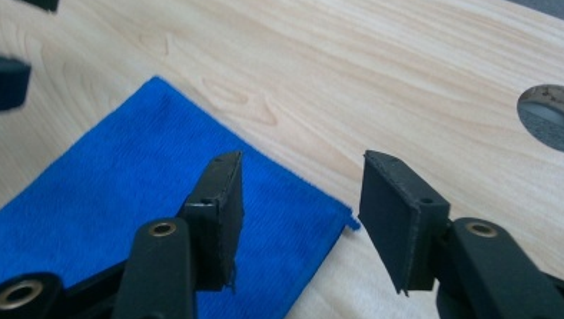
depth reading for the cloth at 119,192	16.9 centimeters
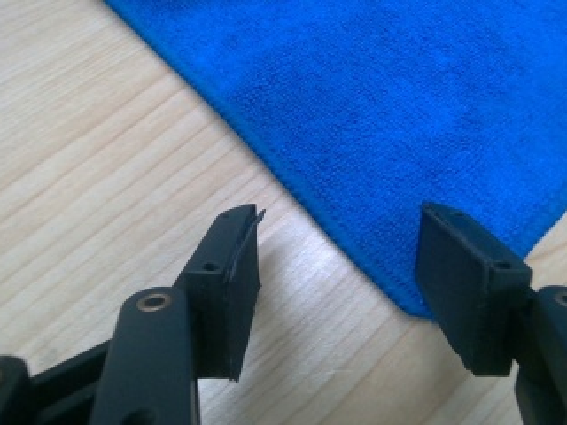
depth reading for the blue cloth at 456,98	11.4 centimeters
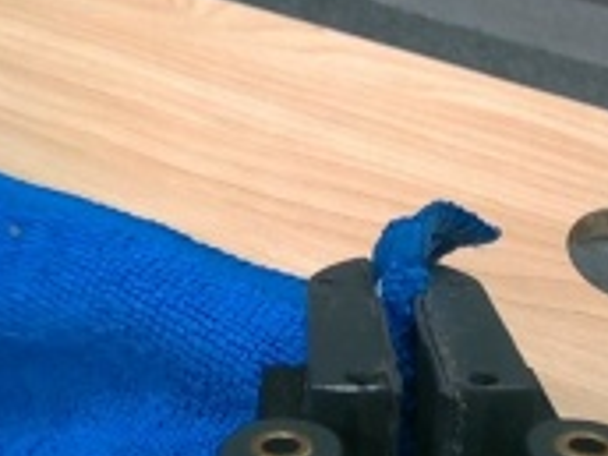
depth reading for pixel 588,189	32.3 centimeters
